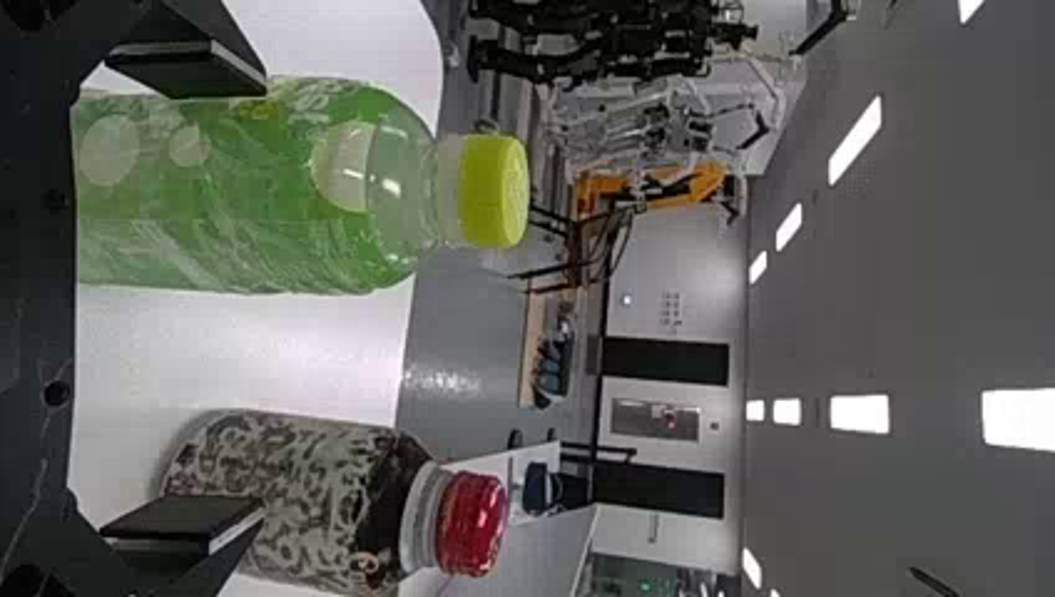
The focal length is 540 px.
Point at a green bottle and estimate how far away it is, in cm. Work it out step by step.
Position in the image: (292, 192)
Opposite edges: (301, 80), (301, 292)
Span in the image = 292 − 80 = 212 px
Physical span ≈ 5.5 cm
Distance from the camera = focal length × physical span / span in the image = 540 × 5.5 / 212 = 14.0 cm
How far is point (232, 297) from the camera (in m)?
0.247
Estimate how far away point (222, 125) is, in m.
0.132
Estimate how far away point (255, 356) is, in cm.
26.5
